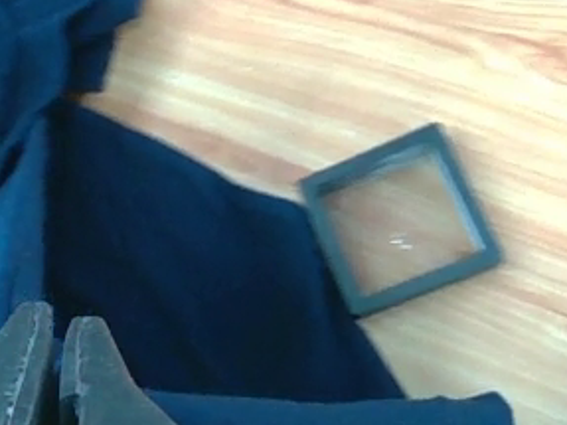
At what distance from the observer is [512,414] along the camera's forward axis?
0.391 meters

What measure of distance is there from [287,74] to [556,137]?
12.9 cm

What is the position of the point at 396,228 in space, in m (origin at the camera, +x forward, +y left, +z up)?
(0.422, -0.050, -0.008)

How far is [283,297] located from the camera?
0.416 m

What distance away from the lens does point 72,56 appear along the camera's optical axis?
45.3 centimetres

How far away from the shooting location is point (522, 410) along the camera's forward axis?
395 mm

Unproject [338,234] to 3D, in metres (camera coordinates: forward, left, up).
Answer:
(0.426, -0.024, -0.011)

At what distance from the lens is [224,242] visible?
43.0 cm

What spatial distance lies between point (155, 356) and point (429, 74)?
192mm

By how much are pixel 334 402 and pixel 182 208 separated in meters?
0.127

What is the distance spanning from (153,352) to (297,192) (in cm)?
10.7

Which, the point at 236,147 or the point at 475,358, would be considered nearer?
the point at 475,358

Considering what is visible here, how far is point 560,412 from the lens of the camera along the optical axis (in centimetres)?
39.3

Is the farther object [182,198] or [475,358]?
[182,198]

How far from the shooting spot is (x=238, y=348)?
41.4cm

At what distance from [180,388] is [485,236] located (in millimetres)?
156

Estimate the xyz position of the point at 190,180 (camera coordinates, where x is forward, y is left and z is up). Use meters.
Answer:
(0.440, 0.049, 0.016)

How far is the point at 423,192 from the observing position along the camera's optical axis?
424mm

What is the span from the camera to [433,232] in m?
0.419

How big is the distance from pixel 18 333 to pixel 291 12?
36.2 cm
